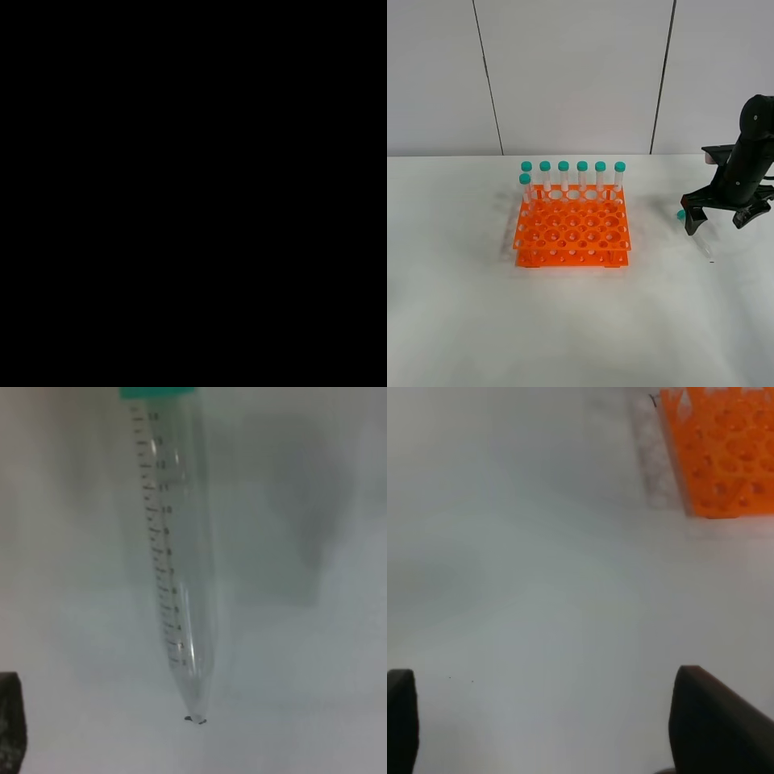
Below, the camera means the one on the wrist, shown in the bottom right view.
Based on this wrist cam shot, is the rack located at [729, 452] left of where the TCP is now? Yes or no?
No
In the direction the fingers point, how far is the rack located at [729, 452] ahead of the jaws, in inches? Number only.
12.0
